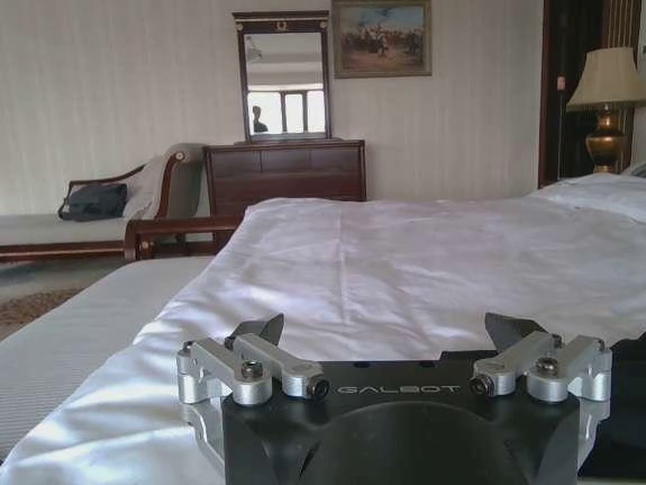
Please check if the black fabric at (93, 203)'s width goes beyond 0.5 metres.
nope
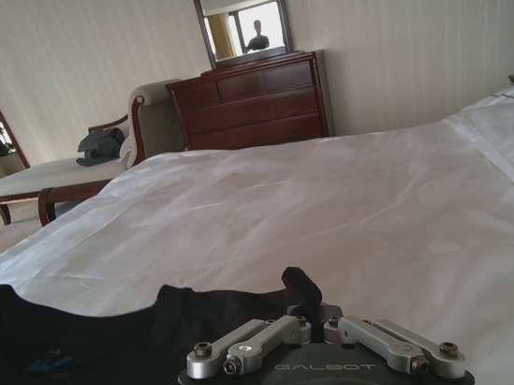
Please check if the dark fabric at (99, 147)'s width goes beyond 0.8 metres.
nope
